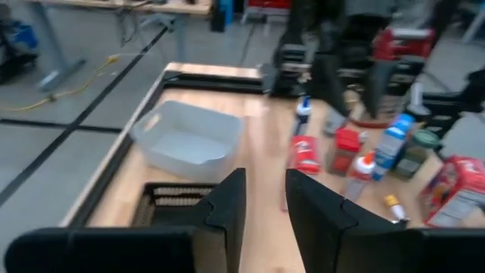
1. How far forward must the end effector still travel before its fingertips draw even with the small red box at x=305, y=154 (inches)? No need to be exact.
10 in
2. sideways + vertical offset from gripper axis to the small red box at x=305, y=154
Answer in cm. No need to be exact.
8 cm right; 10 cm down
